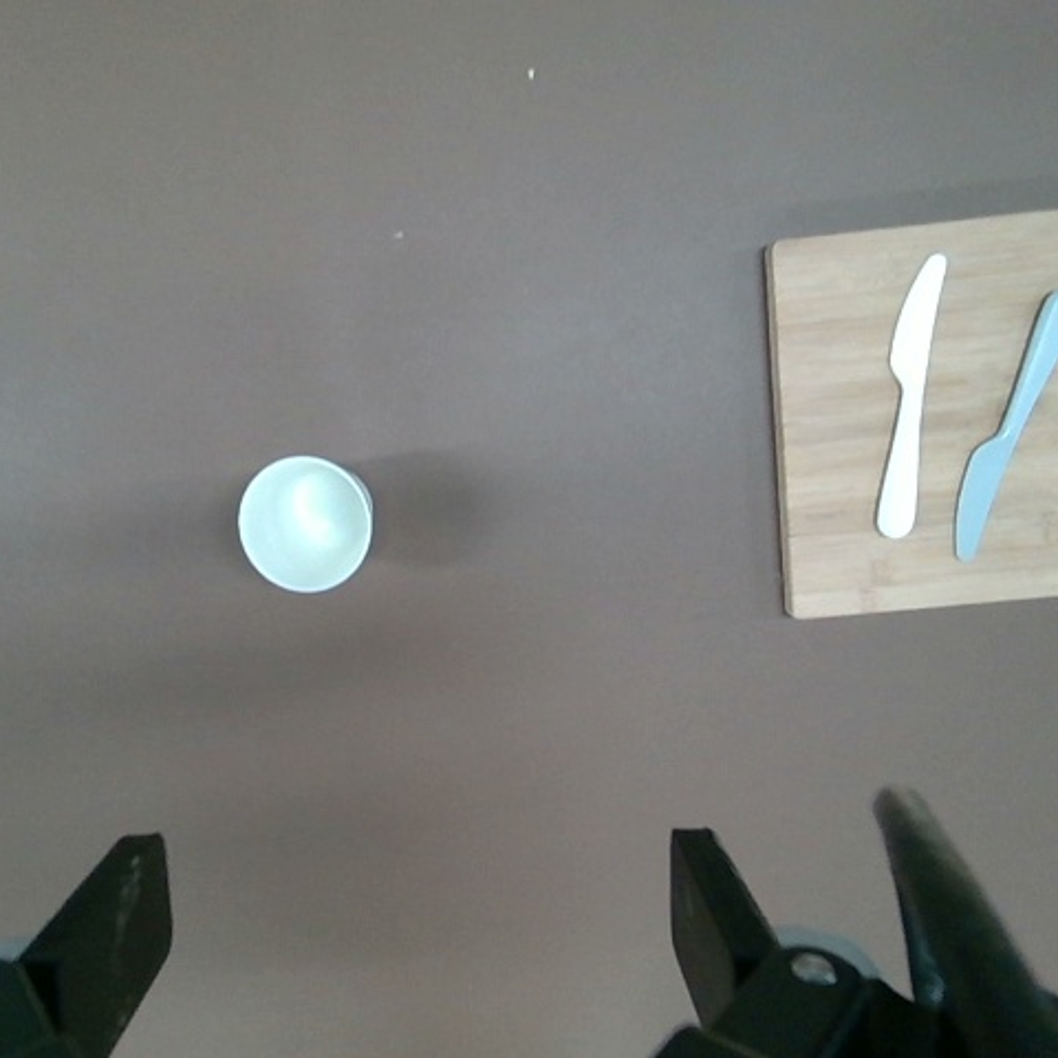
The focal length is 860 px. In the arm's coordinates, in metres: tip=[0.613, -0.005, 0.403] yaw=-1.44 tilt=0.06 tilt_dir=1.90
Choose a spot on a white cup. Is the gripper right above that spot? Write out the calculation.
White cup: at (305, 508)
Going straight down, the gripper lands at: (489, 544)
Gap right in the picture: about -0.115 m
Gap up in the picture: about 0.027 m
Picture right, in the arm's axes = (cos(yaw), sin(yaw)) = (cos(-1.44), sin(-1.44)) = (0.130, -0.991)
Picture up, in the arm's axes = (-sin(yaw), cos(yaw)) = (0.991, 0.130)
Move = gap right * picture right + gap up * picture up = -0.115 * (0.130, -0.991) + 0.027 * (0.991, 0.130) = (0.012, 0.117) m
Target = tip + move = (0.613, -0.005) + (0.012, 0.117) = (0.625, 0.112) m
Length of the move = sqrt(0.012^2 + 0.117^2) = 0.118 m
Lined up (within 0.02 m)? 0.118 >= 0.02, so no
